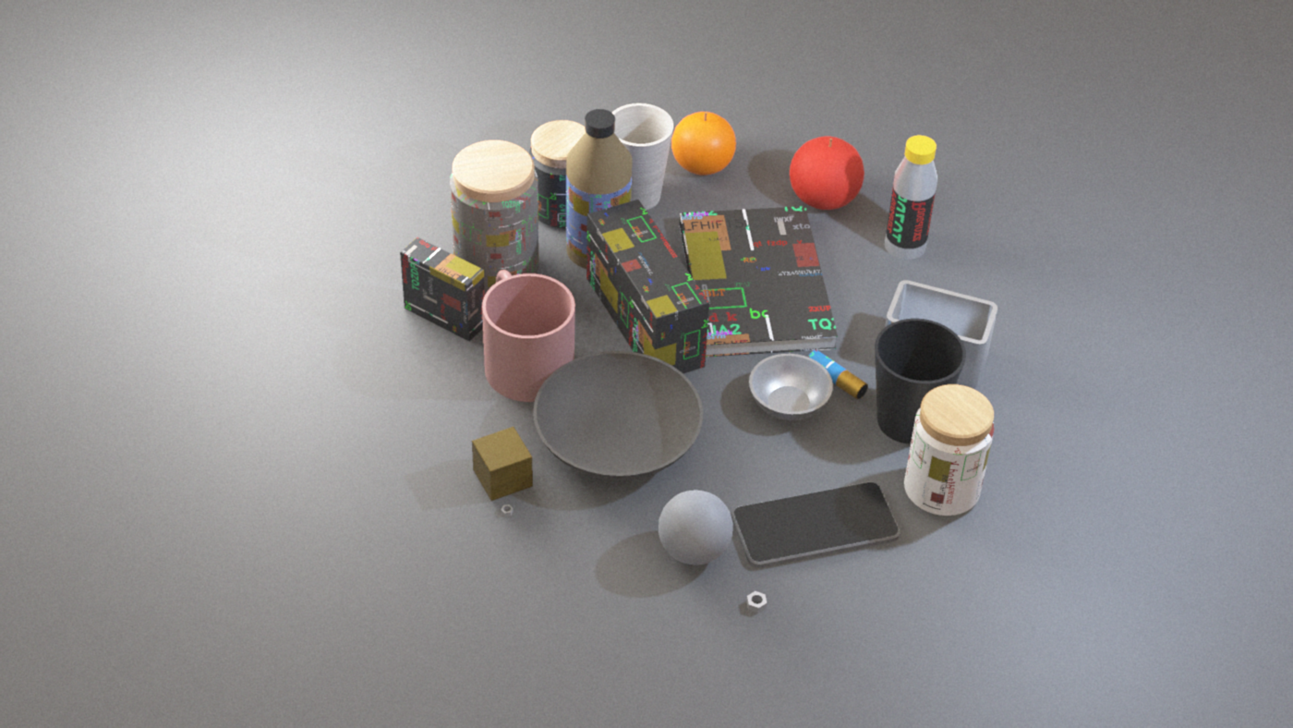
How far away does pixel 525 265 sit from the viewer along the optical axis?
209.3cm

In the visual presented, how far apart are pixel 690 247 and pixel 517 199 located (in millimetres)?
210

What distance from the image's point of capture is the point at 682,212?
7.153 feet

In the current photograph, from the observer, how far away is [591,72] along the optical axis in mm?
2369

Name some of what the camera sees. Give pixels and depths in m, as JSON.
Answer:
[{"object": "cup", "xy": [645, 148], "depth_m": 2.133}]

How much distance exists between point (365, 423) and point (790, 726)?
20.26 inches

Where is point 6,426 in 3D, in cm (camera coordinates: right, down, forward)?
(-60.5, 5.9, 196.9)

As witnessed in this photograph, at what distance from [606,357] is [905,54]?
2.077 ft

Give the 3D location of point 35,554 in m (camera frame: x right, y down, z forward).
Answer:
(-0.546, 0.171, 1.863)

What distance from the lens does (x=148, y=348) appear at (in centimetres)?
204.5

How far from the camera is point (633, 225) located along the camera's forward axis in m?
2.056

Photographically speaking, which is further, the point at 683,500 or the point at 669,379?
the point at 669,379

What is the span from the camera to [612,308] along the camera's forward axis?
6.823 feet

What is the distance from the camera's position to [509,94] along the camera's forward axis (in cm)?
233.7

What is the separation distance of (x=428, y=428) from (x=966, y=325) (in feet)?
1.770

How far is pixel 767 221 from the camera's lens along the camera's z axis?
2.175 metres

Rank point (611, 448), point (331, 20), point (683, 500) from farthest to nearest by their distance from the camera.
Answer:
point (331, 20), point (611, 448), point (683, 500)
